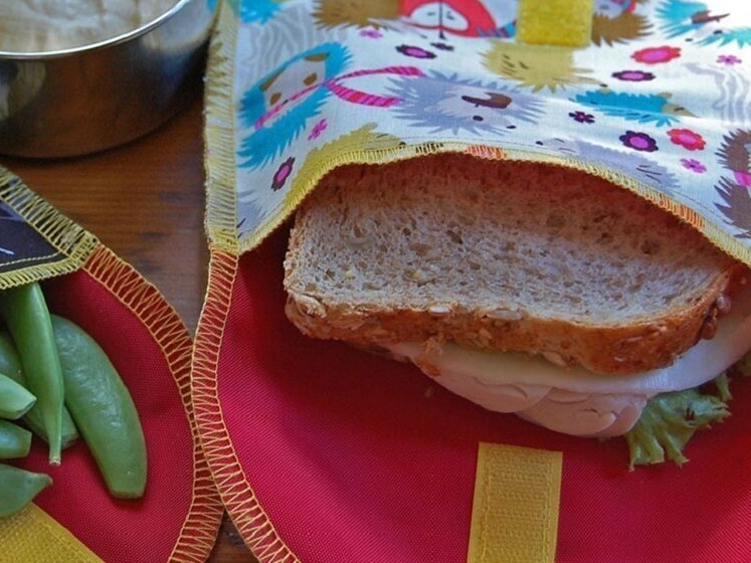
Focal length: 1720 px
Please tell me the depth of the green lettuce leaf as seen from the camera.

It's about 50 cm away.

